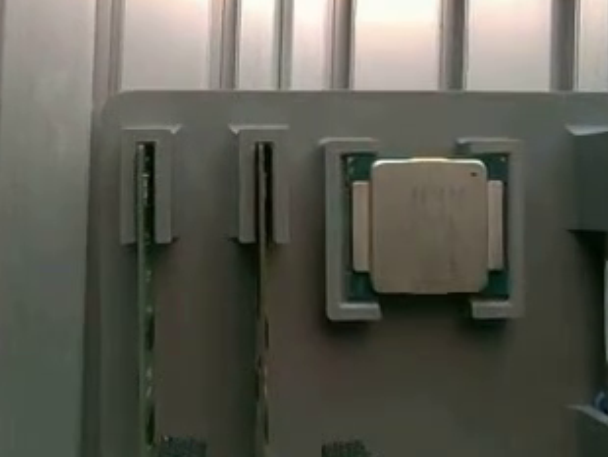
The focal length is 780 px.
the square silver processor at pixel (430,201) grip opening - 1.5 in
